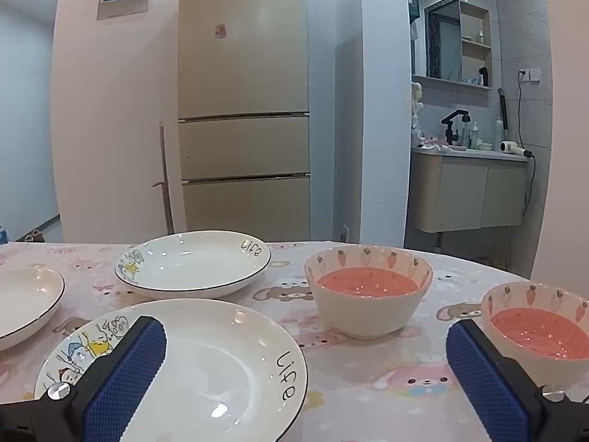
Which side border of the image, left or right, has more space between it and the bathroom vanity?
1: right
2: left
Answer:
2
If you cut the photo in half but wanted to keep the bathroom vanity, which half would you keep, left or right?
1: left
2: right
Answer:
2
